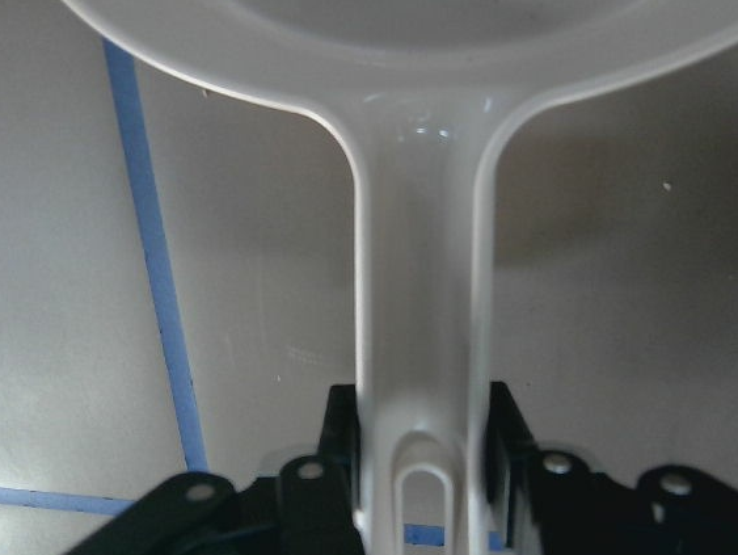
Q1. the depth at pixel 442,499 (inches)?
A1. Estimated at 9.4 inches.

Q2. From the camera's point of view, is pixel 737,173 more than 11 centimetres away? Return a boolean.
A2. true

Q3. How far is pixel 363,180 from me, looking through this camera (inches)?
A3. Its depth is about 6.0 inches.

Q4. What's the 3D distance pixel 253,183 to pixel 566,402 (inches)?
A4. Around 5.3 inches.

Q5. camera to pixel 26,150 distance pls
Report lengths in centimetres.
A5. The camera is 22.0 centimetres from pixel 26,150.

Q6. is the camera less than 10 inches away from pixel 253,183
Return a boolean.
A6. true

